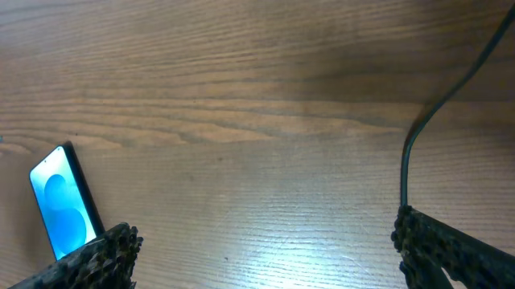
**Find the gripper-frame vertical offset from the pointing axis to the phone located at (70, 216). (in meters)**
0.135 m down.

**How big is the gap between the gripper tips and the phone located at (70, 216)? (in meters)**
About 0.307 m.

